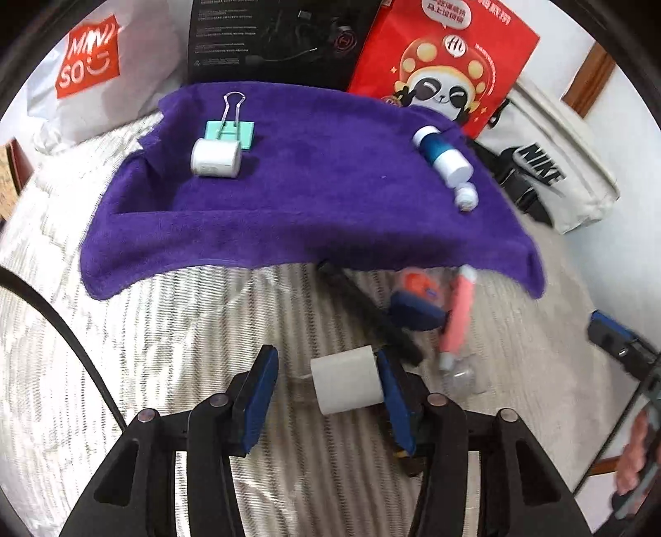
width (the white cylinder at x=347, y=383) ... 3 centimetres
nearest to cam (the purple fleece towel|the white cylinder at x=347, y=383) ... The white cylinder
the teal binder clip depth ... 17 centimetres
